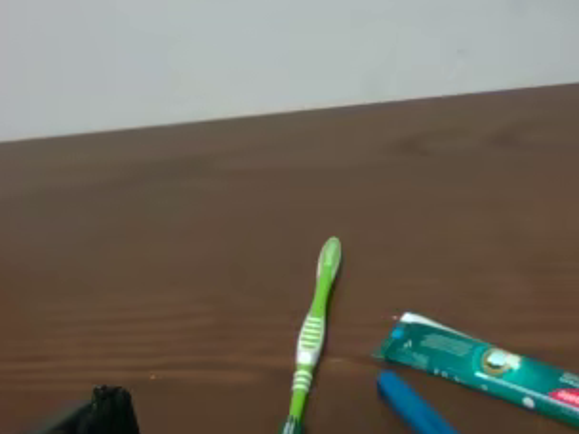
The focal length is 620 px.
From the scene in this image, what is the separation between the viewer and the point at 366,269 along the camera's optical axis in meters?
0.393

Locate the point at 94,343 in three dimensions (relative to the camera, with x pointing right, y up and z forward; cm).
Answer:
(-11.1, -7.4, 39.7)

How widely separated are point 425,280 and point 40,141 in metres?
0.480

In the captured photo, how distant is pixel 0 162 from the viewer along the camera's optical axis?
665 mm

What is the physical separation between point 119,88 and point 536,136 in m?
0.404

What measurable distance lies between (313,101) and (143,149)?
16.6 cm

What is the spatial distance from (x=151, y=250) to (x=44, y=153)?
0.258m

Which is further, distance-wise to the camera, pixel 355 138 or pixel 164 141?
pixel 164 141

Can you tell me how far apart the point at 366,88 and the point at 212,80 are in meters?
0.150

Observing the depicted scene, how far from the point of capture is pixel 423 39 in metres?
0.560

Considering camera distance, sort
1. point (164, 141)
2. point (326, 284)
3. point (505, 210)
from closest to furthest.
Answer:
point (326, 284) < point (505, 210) < point (164, 141)

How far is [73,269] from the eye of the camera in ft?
1.552

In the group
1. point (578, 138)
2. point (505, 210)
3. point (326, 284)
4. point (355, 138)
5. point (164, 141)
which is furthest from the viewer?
point (164, 141)

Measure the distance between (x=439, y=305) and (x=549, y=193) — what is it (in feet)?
0.445

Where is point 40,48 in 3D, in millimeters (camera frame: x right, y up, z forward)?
(-229, 160, 635)

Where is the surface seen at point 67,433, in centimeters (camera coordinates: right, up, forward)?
(-2.7, -2.7, 8.5)

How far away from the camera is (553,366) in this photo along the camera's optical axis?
293mm

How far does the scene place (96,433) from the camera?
9.2cm

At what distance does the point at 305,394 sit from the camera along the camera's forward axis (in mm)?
316

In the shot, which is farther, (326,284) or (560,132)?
(560,132)

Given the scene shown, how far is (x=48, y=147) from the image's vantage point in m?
0.675

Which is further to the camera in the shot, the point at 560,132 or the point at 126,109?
the point at 126,109

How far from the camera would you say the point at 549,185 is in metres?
0.424
